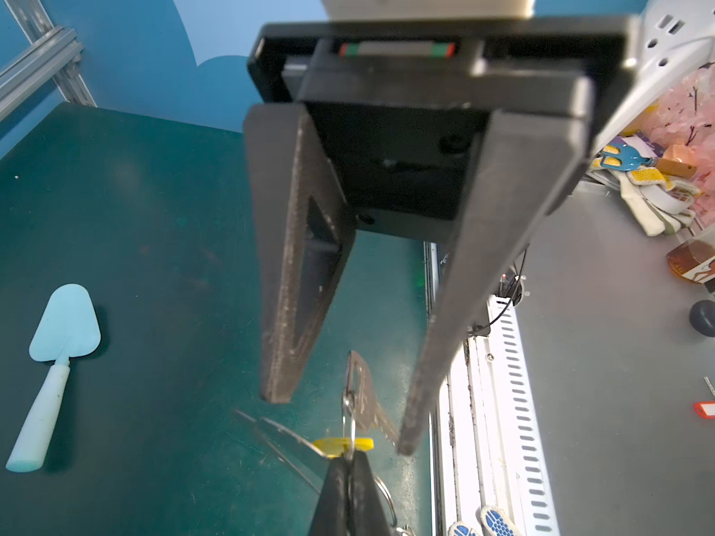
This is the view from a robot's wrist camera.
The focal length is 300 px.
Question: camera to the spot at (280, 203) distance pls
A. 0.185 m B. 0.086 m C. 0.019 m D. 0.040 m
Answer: B.

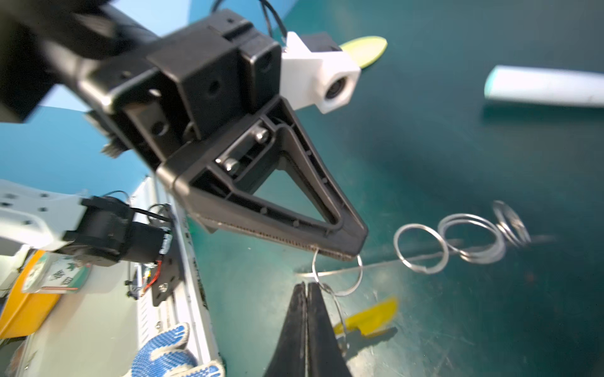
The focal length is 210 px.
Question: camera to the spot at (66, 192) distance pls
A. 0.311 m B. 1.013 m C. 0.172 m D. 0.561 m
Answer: D.

